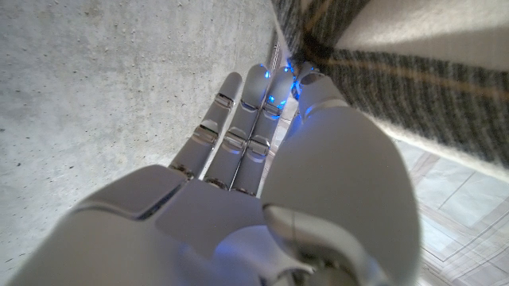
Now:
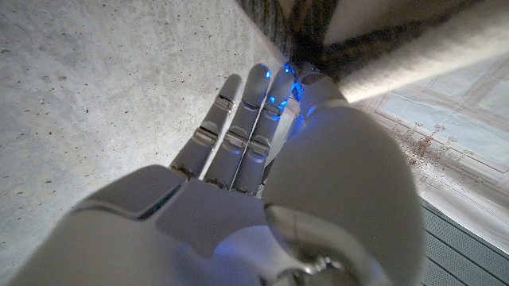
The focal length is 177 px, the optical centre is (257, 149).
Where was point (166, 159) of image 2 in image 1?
hidden
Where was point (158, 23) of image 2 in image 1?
[130, 90]
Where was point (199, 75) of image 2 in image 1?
[166, 136]
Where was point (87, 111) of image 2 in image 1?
[18, 165]
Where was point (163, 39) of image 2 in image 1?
[132, 103]
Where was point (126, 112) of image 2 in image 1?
[71, 167]
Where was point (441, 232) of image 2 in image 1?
out of view
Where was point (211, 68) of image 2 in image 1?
[181, 131]
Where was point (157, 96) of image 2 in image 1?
[113, 153]
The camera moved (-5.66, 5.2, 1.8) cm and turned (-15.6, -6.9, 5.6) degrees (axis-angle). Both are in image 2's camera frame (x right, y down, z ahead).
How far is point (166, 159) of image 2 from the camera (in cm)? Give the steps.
Match in image 1: hidden, so can't triangulate
Depth by eye ≈ 69.5 cm
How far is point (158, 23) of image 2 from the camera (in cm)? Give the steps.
Match in image 1: (130, 90)
Lens distortion: small, but non-square pixels can throw off triangulation
Depth by eye ≈ 45.3 cm
